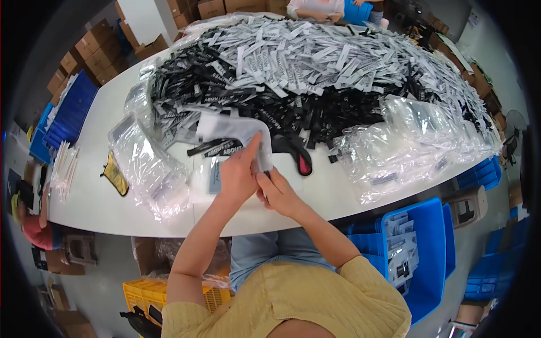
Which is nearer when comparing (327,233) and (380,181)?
(327,233)

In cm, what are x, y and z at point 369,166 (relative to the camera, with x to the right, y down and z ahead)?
(24.8, -0.7, 38.2)

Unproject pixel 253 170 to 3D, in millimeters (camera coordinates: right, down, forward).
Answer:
(-33, 3, 332)

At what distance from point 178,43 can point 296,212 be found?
105.3 centimetres

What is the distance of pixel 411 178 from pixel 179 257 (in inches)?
25.56

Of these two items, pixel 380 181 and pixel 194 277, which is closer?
pixel 194 277

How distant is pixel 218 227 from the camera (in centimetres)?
30.4

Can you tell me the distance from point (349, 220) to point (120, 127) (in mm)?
1019

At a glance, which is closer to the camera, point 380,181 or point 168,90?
point 380,181

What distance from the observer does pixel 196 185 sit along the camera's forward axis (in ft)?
1.44

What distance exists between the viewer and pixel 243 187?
310 mm

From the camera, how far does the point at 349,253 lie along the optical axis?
332 mm

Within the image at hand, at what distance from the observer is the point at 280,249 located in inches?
20.92

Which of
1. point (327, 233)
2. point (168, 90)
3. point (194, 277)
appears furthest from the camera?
point (168, 90)

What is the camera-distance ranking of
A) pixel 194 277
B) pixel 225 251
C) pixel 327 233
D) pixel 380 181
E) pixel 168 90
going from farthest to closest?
pixel 225 251 → pixel 168 90 → pixel 380 181 → pixel 327 233 → pixel 194 277

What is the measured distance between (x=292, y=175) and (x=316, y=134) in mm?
148

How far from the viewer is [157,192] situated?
14.31 inches

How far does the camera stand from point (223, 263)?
2.204ft

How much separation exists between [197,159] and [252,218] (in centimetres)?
24.4

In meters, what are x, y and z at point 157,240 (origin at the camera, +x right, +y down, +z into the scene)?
(-0.522, 0.331, 0.625)

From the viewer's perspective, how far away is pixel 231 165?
0.956ft

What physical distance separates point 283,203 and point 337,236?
0.493 ft

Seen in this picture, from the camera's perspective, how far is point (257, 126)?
32.3 cm
